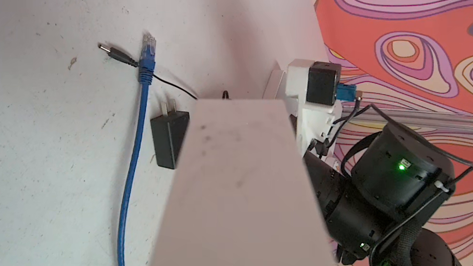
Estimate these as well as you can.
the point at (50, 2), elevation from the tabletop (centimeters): 0.0
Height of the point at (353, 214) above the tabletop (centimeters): 18.9
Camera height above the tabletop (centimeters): 24.8
